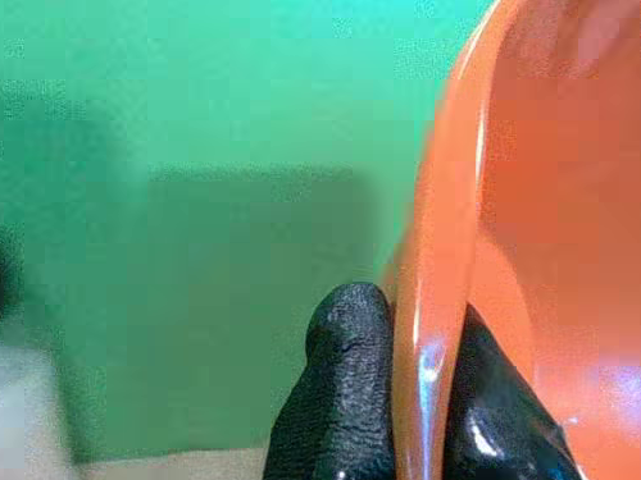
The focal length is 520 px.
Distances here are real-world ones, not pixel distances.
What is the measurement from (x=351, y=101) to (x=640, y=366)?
0.598 ft

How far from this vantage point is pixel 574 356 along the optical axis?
178mm

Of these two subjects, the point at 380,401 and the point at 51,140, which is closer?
the point at 380,401

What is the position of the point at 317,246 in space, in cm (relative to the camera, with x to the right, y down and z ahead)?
(-0.2, 0.4, 29.9)

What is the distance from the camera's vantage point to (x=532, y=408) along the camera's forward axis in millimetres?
59

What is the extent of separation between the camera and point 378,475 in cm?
5.7

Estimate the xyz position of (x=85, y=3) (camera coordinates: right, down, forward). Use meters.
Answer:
(-0.104, -0.105, 0.244)

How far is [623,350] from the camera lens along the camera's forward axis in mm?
178

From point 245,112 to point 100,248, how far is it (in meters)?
0.10

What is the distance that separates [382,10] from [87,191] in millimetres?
172

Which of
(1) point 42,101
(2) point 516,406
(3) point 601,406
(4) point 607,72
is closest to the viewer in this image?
(2) point 516,406

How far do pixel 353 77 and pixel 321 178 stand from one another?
0.06 m

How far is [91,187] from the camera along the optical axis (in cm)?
26.9

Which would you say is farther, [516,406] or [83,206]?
[83,206]

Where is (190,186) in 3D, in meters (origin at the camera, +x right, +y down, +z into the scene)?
(-0.067, -0.027, 0.277)

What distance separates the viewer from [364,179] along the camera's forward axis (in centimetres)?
29.1

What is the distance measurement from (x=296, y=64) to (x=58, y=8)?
0.11 meters

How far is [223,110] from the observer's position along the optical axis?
0.27m

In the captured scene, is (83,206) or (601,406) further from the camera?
(83,206)

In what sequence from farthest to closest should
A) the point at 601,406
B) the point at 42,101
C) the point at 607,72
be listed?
the point at 42,101, the point at 601,406, the point at 607,72

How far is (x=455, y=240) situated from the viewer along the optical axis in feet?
0.21

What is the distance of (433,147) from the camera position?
0.07 meters

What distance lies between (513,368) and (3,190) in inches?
10.64
